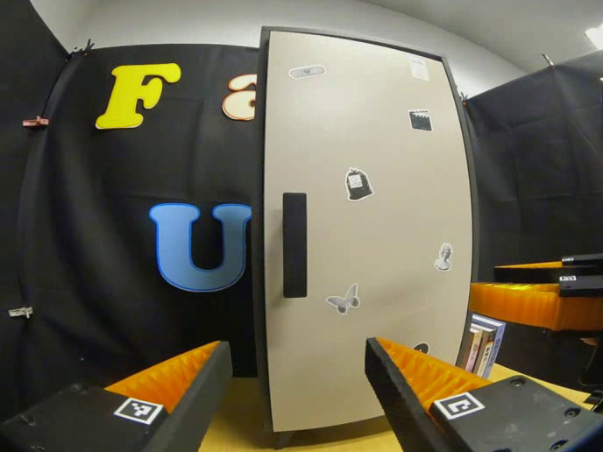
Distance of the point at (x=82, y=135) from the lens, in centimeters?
68.9 cm.

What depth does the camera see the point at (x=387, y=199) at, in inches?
16.2 in.

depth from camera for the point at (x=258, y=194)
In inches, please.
15.1 in.

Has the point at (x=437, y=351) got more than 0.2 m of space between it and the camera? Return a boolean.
True

